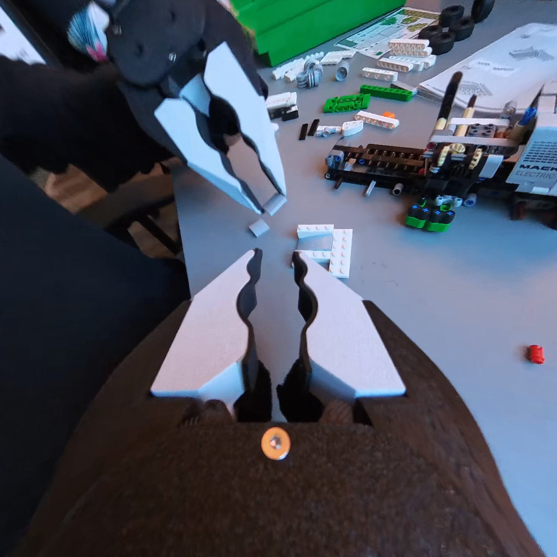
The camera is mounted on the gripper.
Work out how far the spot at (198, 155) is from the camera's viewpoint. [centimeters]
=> 17.3 centimeters
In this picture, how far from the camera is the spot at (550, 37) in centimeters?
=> 27.5 centimeters
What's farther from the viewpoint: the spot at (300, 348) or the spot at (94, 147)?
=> the spot at (94, 147)
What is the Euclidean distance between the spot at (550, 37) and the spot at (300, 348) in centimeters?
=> 47.6 centimeters
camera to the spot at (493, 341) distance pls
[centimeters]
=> 14.8 centimeters
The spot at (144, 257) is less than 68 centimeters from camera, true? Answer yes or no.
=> yes
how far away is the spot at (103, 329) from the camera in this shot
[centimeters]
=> 20.5 centimeters
